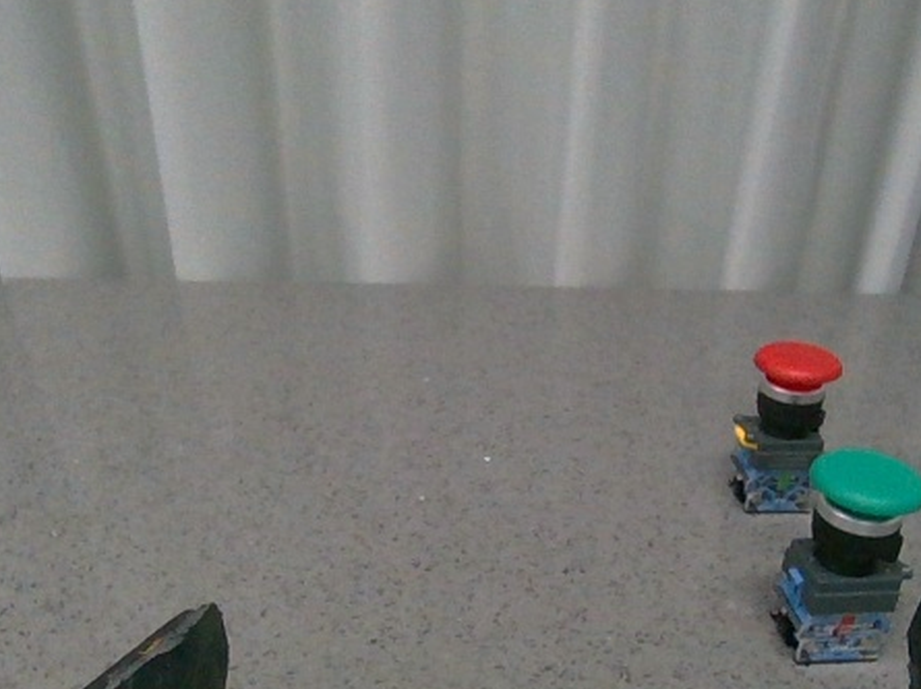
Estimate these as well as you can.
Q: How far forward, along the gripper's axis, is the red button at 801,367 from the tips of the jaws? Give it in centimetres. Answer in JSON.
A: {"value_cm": 25.1}
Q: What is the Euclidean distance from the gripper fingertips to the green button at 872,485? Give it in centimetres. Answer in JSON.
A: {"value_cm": 21.2}
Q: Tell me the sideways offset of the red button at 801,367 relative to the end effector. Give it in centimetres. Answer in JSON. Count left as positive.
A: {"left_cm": -13.2}
